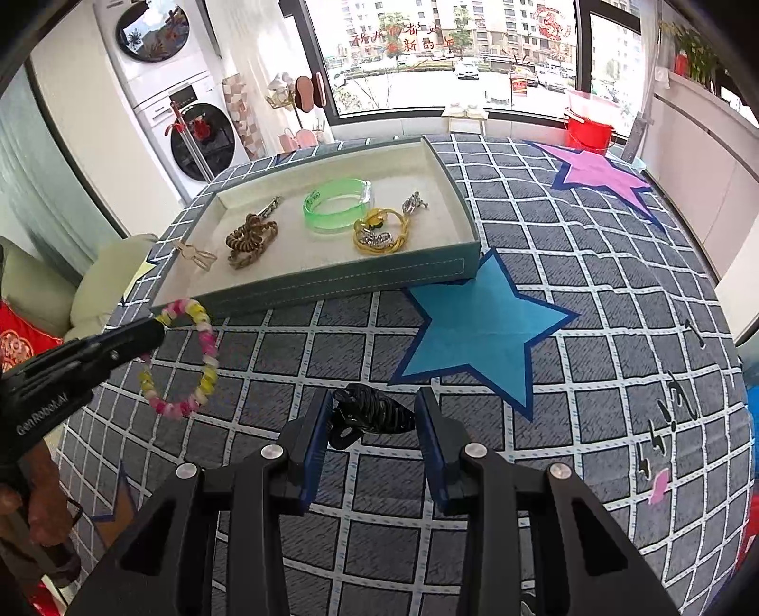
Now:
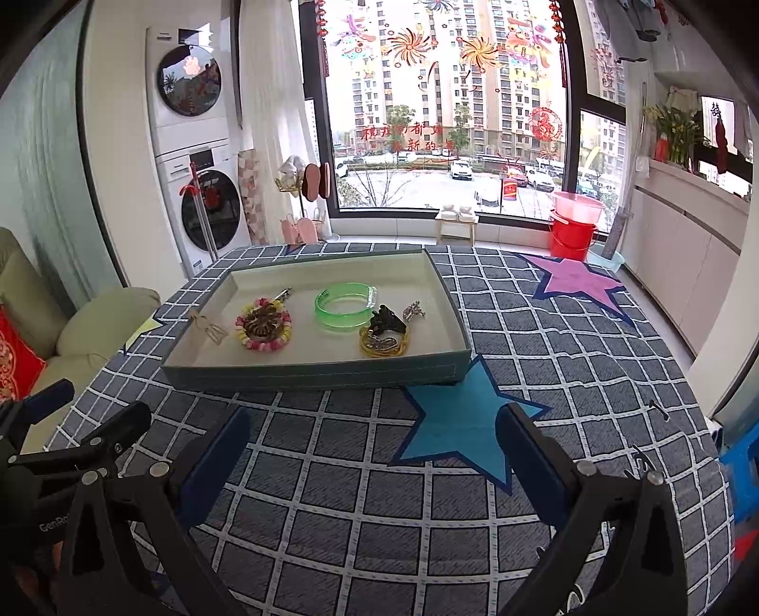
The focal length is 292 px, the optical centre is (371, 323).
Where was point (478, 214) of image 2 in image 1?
[487, 110]
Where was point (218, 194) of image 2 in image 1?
[209, 124]
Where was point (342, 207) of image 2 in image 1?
[342, 114]
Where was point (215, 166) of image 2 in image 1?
[198, 99]
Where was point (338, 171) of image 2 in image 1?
[335, 81]
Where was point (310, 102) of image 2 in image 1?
[290, 20]
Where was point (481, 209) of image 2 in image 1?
[491, 106]
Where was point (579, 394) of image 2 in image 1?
[610, 301]
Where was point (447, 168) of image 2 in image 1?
[451, 69]
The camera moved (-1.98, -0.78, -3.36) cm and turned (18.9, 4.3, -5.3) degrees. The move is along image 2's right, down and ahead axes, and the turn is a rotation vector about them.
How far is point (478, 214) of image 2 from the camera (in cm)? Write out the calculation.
In image 1: (487, 110)
Lens distortion: too large to triangulate
Depth by eye ≈ 182.9 cm
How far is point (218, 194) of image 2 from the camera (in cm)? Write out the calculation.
In image 1: (209, 124)
Lens distortion: too large to triangulate
Depth by eye ≈ 146.8 cm
